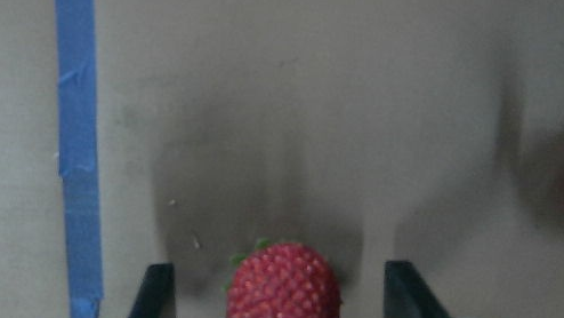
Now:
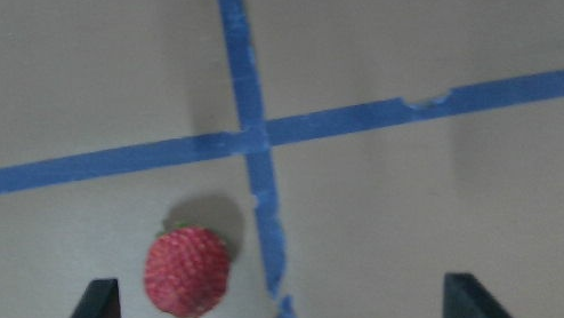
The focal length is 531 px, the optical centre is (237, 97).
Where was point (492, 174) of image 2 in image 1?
out of view
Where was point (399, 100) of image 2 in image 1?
out of view
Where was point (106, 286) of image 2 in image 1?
on the gripper
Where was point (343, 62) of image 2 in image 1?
out of view
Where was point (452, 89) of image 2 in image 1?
out of view
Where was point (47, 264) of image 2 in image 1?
out of view
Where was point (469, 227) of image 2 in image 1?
out of view
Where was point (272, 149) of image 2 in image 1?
out of view
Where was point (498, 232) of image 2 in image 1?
out of view
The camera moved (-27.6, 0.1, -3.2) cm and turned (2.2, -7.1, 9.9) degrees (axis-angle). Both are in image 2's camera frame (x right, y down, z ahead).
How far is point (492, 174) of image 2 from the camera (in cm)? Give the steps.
Match in image 1: out of view, so can't triangulate
Depth by eye: about 19.0 cm
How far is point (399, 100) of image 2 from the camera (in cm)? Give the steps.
Match in image 1: out of view, so can't triangulate
Depth by eye: about 18.7 cm
